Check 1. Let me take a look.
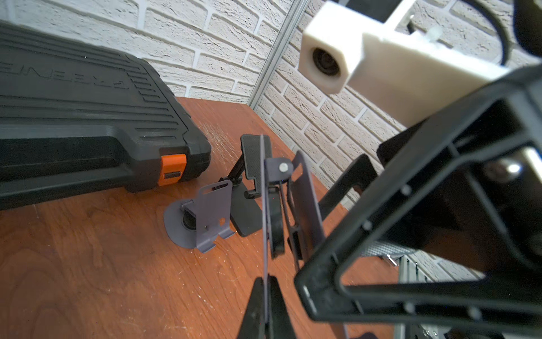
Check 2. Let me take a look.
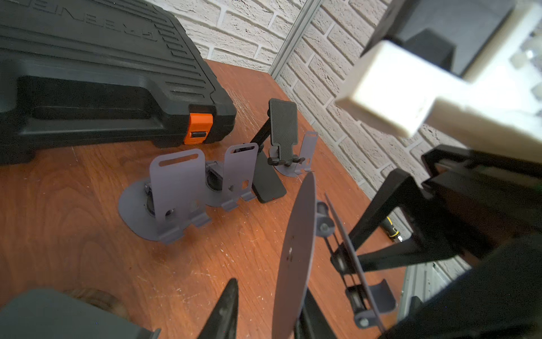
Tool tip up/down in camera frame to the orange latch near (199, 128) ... Up.
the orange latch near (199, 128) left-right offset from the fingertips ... Left 10 cm.
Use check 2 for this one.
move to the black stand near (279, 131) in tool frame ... Right 2 cm / up 1 cm / forward 23 cm.
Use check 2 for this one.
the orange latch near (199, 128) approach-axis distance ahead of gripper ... 22 cm.
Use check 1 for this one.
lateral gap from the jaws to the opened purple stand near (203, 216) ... Left 8 cm.
